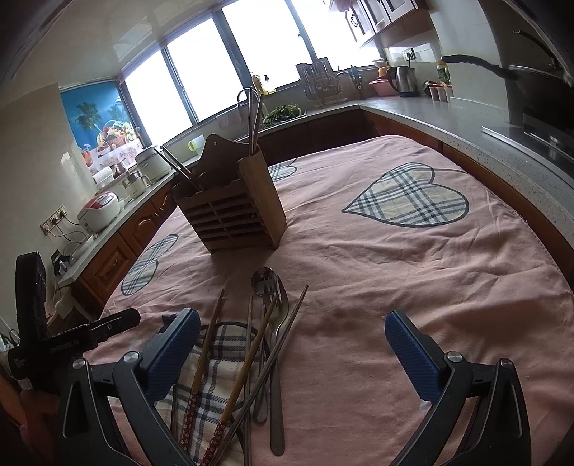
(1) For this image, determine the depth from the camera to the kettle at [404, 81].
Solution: 0.970 metres
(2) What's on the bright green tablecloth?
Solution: The tablecloth is actually pink, and utensils and a brown holder are on it.
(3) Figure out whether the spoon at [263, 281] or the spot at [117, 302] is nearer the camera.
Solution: The spoon at [263, 281]
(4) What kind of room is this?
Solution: A kitchen.
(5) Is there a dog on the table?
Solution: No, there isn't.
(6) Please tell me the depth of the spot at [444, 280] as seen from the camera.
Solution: 0.172 metres
